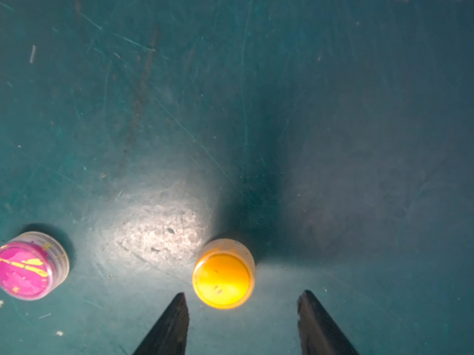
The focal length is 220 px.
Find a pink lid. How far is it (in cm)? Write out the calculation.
Position in the image: (22, 269)
Edges: (20, 298), (24, 242)
Size in pixels = √((24 - 20)² + (298 - 242)²) = 56 px
Physical size ≈ 3.1 cm
Depth = focal length × physical size / size in pixels = 220 × 3.1 / 56 = 12.2 cm
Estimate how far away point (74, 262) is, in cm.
12.8
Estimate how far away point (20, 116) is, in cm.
11.1
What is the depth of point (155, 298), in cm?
13.3
